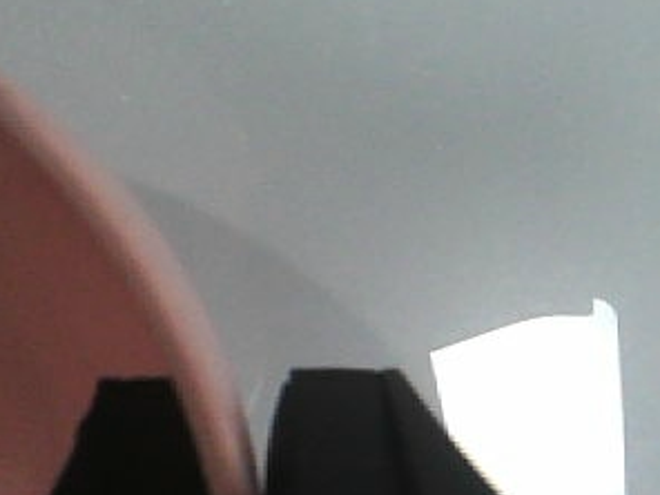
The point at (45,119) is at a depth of 16 cm.
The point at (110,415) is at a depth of 10 cm.
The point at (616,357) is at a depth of 18 cm.
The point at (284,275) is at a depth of 17 cm.
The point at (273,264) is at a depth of 17 cm.
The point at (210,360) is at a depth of 16 cm.
